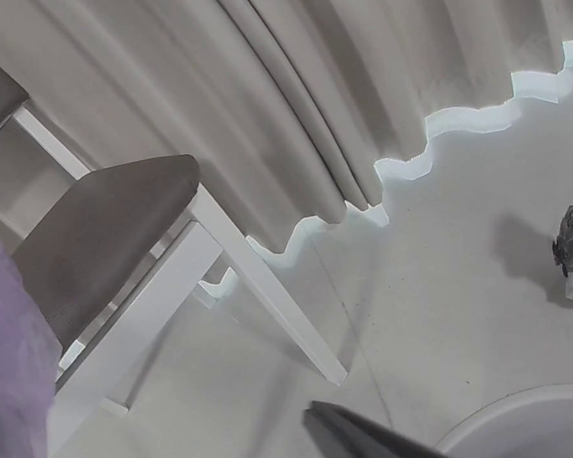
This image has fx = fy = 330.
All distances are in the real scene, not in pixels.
* **Euclidean the spot at x=390, y=275–the spot at x=10, y=122:** 79 centimeters
* **distance from camera to the spot at x=365, y=186:** 70 centimeters
* **more distant: the spot at x=10, y=122 or the spot at x=374, y=229:** the spot at x=374, y=229
* **the spot at x=125, y=0 z distance from camera:** 42 centimeters
* **range delta the spot at x=312, y=318 minus the spot at x=209, y=49:** 15 centimeters
* **depth to the spot at x=390, y=275:** 63 centimeters
